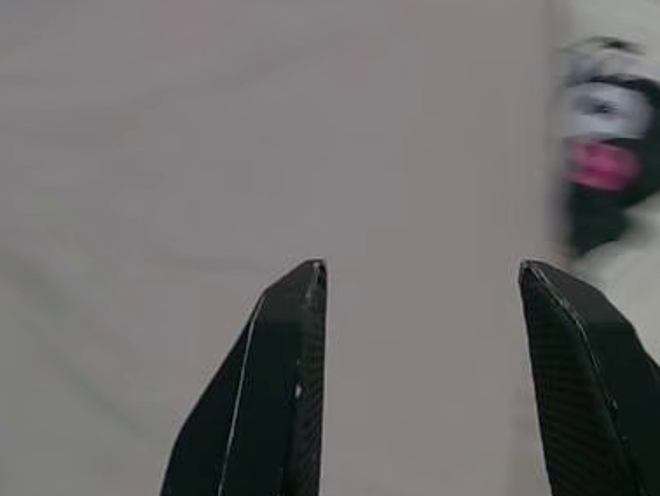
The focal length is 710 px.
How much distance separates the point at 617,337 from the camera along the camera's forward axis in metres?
0.083

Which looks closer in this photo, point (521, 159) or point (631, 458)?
point (631, 458)

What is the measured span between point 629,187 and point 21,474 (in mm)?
429

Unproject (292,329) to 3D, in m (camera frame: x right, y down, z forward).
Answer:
(-0.004, 0.010, 0.088)

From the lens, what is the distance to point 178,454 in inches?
2.93

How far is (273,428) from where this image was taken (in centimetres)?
7.5

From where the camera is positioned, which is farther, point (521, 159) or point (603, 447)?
point (521, 159)

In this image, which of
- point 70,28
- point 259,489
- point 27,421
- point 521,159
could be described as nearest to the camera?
point 259,489

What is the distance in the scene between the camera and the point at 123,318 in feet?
1.680

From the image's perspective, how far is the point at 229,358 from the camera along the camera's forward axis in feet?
0.274

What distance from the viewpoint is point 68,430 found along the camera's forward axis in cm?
46.2

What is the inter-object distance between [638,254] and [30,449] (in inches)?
15.64

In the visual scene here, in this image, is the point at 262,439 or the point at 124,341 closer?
the point at 262,439

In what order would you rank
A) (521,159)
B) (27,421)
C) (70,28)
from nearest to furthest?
1. (27,421)
2. (521,159)
3. (70,28)

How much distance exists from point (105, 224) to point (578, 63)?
41.3 centimetres

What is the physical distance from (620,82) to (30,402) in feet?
1.580

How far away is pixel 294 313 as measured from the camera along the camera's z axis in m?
0.091

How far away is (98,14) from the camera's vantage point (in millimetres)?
819

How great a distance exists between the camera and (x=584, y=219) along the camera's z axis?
481mm

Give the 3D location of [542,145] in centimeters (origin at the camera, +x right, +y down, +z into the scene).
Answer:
(17.6, -8.5, 58.0)

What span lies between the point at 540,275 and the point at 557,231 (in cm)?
43.4

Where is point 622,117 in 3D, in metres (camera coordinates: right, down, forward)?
(0.218, -0.097, 0.517)

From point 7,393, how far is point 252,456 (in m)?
0.464
